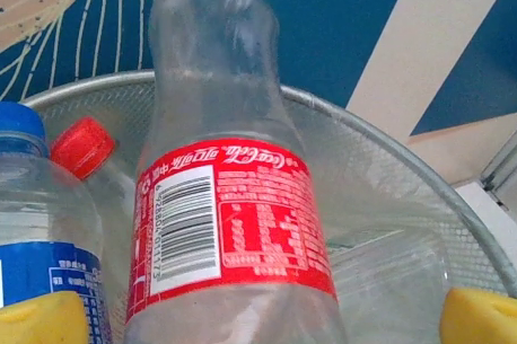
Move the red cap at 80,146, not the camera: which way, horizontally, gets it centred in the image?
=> right
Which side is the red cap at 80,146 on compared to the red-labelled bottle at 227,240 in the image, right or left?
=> left
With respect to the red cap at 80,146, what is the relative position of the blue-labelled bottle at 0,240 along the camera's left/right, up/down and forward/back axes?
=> left by 0.0 centimeters / down by 2.8 centimeters / back by 6.0 centimeters
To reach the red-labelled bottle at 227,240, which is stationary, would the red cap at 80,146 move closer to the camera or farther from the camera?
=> closer
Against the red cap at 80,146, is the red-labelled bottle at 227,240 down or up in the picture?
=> down
